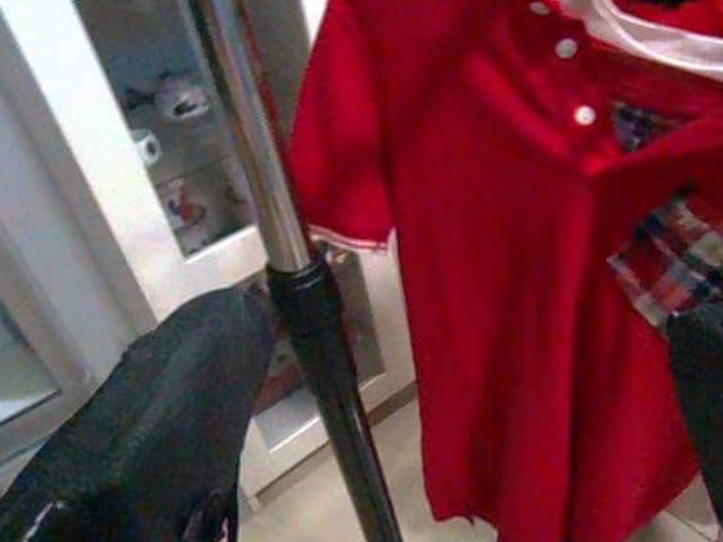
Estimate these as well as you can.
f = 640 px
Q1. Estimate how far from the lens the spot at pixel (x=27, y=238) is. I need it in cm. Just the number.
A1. 88.5

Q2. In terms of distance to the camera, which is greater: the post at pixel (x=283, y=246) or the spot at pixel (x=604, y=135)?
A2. spot at pixel (x=604, y=135)

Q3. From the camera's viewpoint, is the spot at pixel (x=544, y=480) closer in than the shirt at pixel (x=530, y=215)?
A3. No

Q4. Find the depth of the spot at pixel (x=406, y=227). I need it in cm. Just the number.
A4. 51.1

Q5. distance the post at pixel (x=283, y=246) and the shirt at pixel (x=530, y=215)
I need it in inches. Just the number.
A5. 9.0

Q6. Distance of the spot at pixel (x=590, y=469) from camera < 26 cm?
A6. No

